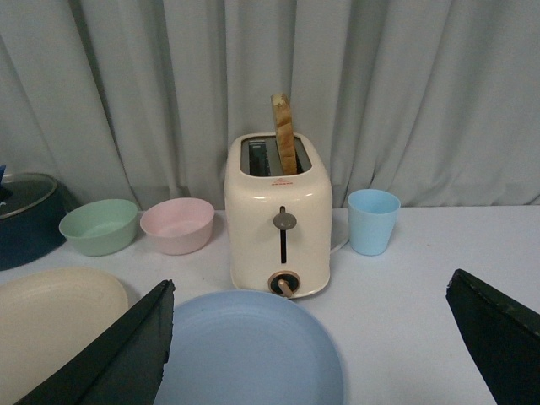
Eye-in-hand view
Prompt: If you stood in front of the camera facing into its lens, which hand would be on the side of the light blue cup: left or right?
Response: Left.

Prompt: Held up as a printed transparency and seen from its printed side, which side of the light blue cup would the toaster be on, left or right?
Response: Left.

